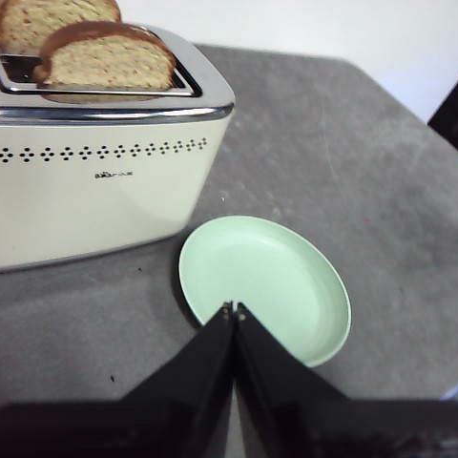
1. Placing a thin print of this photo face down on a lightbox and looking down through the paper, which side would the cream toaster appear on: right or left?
right
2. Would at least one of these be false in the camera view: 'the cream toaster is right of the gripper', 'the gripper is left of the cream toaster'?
yes
